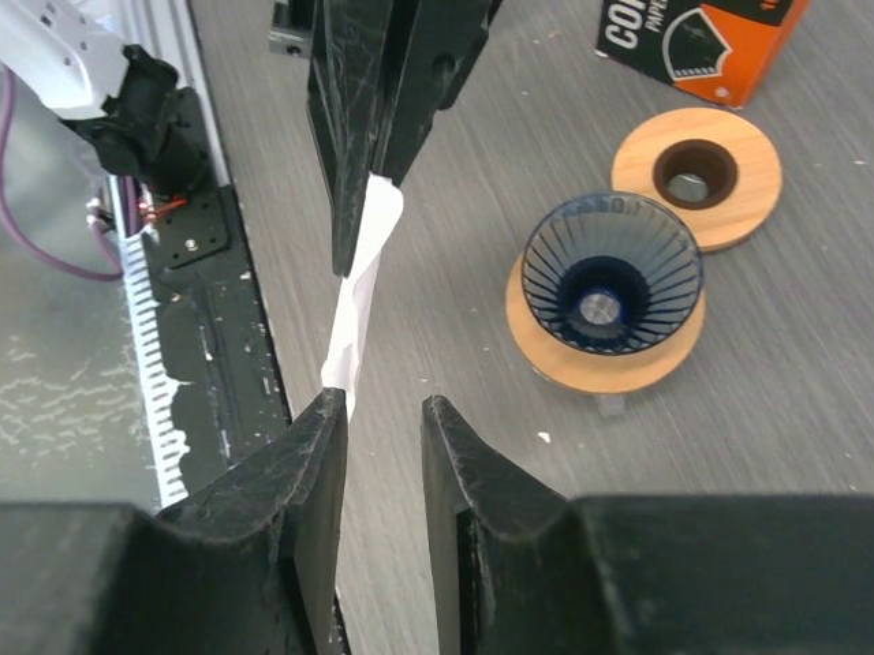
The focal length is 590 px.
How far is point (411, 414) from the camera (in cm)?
48.0
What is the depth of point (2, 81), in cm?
70.0
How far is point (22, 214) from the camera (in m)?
0.638
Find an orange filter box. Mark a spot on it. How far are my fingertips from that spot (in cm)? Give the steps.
Where the fingertips would meet: pixel (382, 406), depth ≈ 14.9 cm
Orange filter box: pixel (705, 44), depth ≈ 44.3 cm
Ahead = object depth - fingertip depth = 44.3 - 14.9 = 29.4 cm
Right of the fingertips ≈ 23.9 cm
Down from the fingertips ≈ -23.8 cm
Total distance = √(ahead² + right² + down²) = √(29.4² + 23.9² + (-23.8)²) = 44.7 cm
